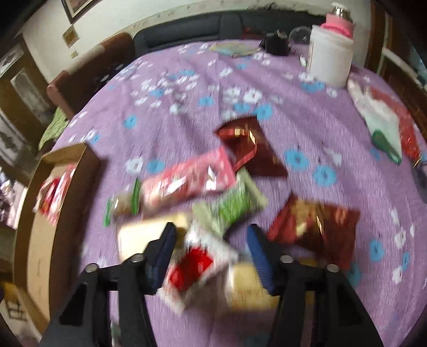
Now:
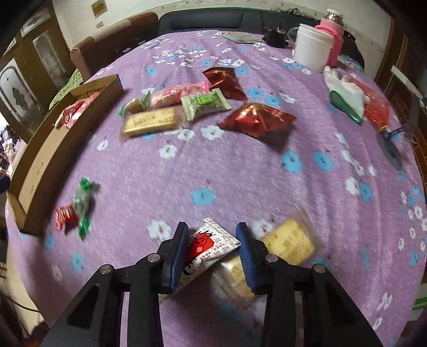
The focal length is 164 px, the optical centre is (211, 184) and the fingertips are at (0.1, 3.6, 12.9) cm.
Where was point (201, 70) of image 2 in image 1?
[204, 119]
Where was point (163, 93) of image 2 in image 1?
[160, 184]
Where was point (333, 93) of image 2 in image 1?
[377, 134]
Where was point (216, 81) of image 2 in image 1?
[239, 149]
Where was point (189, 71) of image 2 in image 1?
[186, 124]
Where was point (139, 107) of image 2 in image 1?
[129, 212]
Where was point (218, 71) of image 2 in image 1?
[240, 131]
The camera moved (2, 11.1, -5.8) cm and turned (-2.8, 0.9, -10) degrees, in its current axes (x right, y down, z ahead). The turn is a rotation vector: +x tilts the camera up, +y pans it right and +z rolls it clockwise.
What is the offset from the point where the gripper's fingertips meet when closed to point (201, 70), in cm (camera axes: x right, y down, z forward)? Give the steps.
Same point in image 1: (204, 119)
Lens distortion: too large to triangulate
Depth ≈ 23.9 cm
Right of the camera ≈ -1.7 cm
Down from the camera ≈ -20.1 cm
From the fingertips = (right, down, depth) − fingertips = (-1.7, -20.1, 23.9) − (0.1, 3.6, 12.9) = (-1.8, -23.7, 11.0) cm
Would closing now pinch that exact spot? no
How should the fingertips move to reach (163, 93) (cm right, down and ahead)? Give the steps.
Same point in image 1: (160, 184)
Lens distortion: too large to triangulate
Depth ≈ 19.3 cm
Right of the camera ≈ -6.5 cm
Down from the camera ≈ -12.4 cm
From the fingertips = (right, down, depth) − fingertips = (-6.5, -12.4, 19.3) − (0.1, 3.6, 12.9) = (-6.6, -16.0, 6.4) cm
Would closing now pinch that exact spot? no
